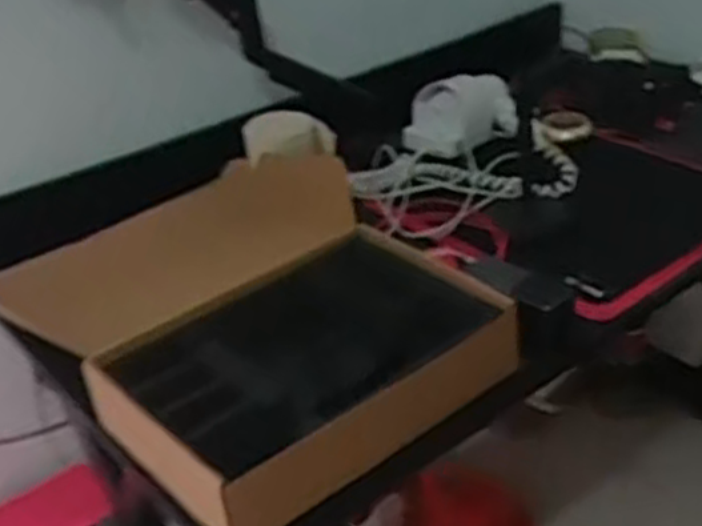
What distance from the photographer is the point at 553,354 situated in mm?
1084

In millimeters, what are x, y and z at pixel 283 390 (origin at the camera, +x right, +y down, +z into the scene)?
(-67, 127, 993)

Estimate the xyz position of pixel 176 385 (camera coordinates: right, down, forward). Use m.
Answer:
(-0.179, 0.126, 1.036)

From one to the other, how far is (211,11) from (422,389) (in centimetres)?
64.3

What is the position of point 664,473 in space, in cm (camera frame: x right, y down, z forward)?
(59.5, 40.1, 183.8)

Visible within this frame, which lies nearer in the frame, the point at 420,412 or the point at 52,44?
the point at 420,412

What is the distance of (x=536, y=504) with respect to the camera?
5.736 feet

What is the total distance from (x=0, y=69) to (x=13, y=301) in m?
0.36

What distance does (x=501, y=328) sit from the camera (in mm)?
998

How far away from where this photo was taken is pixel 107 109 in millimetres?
1548

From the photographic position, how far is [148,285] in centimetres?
149.4

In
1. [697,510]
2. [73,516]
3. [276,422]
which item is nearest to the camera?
[276,422]

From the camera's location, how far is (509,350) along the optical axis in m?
1.02

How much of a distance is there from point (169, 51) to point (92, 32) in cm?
11.7

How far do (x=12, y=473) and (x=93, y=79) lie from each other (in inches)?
24.23

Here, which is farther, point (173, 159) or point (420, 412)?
point (173, 159)

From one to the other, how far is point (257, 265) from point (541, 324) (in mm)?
509

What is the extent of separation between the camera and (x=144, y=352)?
102.9cm

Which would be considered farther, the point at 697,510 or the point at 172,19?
the point at 697,510

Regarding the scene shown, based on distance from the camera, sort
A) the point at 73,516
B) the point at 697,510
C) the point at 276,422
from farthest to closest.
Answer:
1. the point at 697,510
2. the point at 73,516
3. the point at 276,422

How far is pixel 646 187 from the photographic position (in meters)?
1.38

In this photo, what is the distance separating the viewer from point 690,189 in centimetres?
134.4

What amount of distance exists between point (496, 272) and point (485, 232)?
0.12 m
